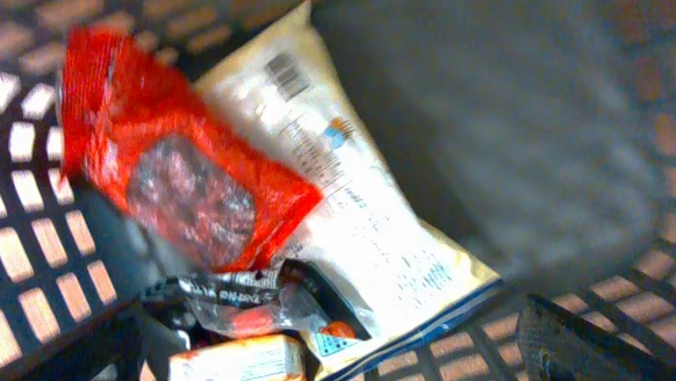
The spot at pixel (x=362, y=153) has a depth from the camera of 20.8 cm.
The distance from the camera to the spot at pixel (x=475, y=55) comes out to 24.2 cm.
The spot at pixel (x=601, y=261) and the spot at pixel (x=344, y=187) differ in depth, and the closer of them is the spot at pixel (x=344, y=187).
